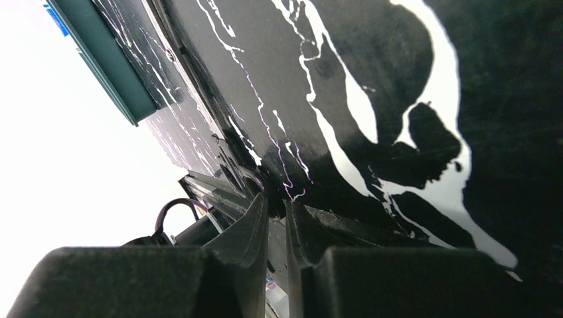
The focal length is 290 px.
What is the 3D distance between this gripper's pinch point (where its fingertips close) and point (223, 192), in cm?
18.3

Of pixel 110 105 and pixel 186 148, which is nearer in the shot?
pixel 186 148

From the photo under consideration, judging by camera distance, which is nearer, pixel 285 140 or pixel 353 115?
pixel 353 115

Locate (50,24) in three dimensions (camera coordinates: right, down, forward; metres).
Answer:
(-0.425, -0.253, 0.522)

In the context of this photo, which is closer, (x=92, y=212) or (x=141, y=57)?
(x=141, y=57)

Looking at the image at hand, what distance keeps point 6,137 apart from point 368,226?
2.157 ft

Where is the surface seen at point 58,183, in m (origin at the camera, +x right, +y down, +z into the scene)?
(-0.417, 0.041, 0.531)

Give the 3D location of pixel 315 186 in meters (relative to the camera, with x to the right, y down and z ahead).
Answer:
(0.012, 0.008, 0.099)

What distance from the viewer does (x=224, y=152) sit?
6.46 inches

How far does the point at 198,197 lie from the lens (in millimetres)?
535

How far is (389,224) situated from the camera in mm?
76

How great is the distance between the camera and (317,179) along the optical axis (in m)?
0.094

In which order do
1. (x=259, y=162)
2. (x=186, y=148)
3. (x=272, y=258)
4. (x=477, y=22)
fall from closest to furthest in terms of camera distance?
(x=477, y=22) < (x=259, y=162) < (x=272, y=258) < (x=186, y=148)

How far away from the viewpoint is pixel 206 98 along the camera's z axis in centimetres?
13.5

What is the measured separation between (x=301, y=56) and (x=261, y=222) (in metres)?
0.061

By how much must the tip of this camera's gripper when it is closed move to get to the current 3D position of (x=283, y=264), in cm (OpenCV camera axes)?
(0.3, 6.9, 9.6)

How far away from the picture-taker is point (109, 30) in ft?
0.833

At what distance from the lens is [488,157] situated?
0.139 feet

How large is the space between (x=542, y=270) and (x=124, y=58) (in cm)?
31.5

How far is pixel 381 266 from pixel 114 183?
642mm

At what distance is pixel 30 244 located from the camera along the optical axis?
51.6 centimetres

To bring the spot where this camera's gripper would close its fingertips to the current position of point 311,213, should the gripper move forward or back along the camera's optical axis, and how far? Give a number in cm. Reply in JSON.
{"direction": "back", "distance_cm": 3.0}

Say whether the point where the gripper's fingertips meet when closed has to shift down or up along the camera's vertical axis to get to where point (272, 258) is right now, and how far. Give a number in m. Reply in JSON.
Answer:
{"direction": "down", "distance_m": 0.069}

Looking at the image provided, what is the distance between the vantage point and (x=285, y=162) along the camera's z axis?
0.108 meters

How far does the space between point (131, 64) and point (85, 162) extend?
373 mm

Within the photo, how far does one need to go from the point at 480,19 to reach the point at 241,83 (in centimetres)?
7.6

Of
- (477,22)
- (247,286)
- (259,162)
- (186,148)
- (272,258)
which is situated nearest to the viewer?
(477,22)
